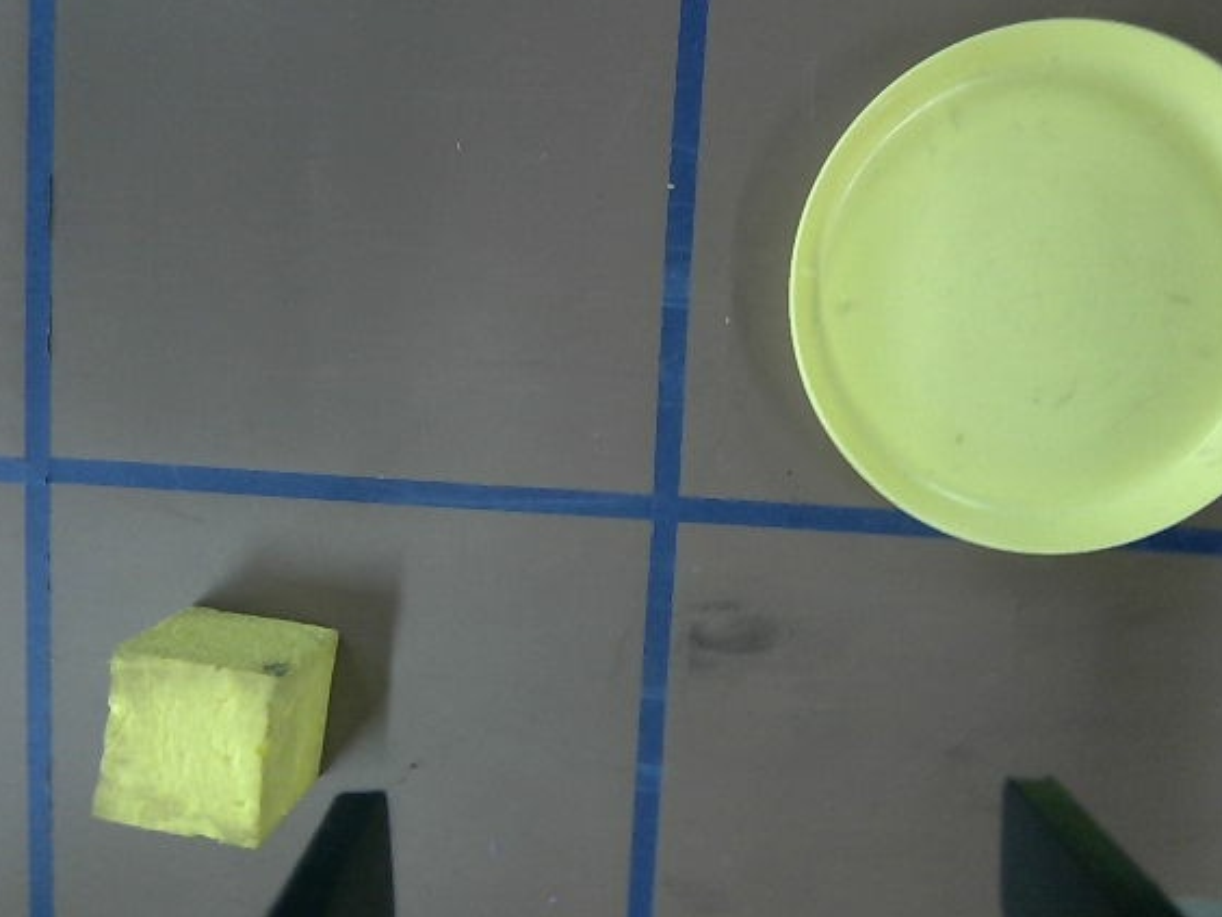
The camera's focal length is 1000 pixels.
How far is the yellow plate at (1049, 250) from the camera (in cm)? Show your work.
Real size ≈ 18.3 cm
Edge pixels: (1045, 22), (1045, 551)
Size in pixels = 551 − 22 = 529 px
Depth = focal length × real size ÷ size in pixels = 1000 × 18.3 ÷ 529 = 34.6 cm
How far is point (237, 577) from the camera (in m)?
0.389
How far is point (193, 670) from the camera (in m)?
0.331
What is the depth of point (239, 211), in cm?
37.4
